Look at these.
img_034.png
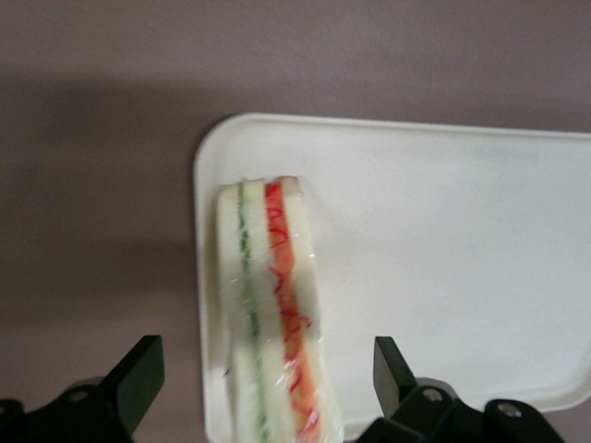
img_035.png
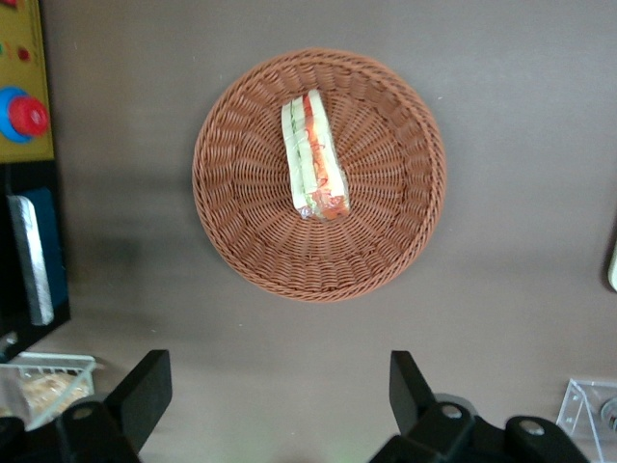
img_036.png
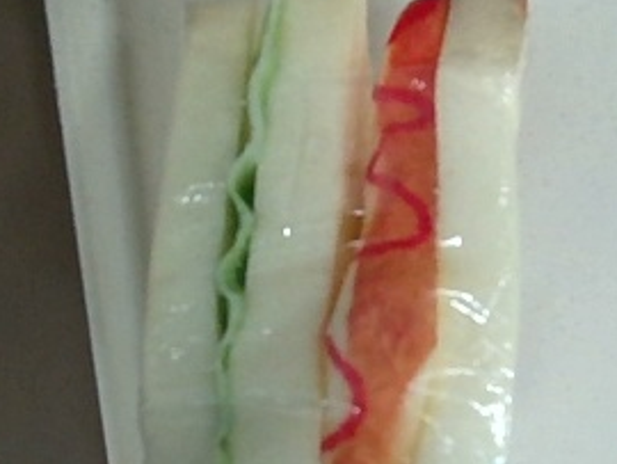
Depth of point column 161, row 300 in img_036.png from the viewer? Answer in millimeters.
About 117 mm.

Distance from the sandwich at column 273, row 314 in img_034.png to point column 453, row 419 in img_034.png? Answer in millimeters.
About 97 mm.

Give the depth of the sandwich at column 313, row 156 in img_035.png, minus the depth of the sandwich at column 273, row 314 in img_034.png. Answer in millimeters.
203 mm.

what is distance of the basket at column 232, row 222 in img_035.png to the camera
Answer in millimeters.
About 483 mm.

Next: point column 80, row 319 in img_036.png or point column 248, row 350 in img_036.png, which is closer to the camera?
Point column 248, row 350 in img_036.png.

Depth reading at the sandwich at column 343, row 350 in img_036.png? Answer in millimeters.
About 105 mm.

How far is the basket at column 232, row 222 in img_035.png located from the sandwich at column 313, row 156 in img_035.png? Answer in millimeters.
About 159 mm.

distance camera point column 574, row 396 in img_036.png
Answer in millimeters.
About 216 mm.

